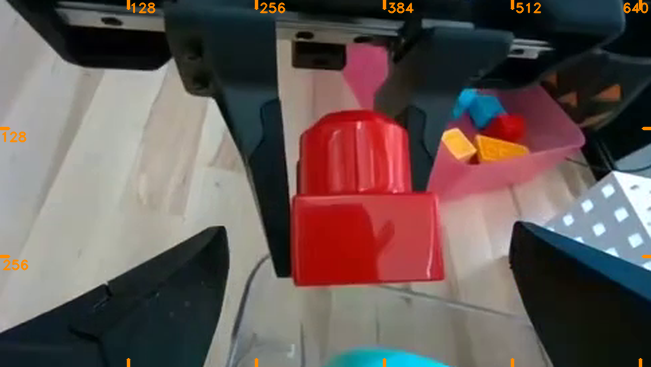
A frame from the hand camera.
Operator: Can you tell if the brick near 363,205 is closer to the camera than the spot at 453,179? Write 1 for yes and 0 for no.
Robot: 1
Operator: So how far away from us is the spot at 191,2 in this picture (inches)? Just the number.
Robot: 4.6
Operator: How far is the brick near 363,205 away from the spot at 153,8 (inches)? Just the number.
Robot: 3.5
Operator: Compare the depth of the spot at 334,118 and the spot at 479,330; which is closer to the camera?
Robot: spot at 334,118
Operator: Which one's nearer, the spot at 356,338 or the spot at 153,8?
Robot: spot at 153,8
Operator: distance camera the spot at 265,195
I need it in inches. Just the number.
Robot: 5.0
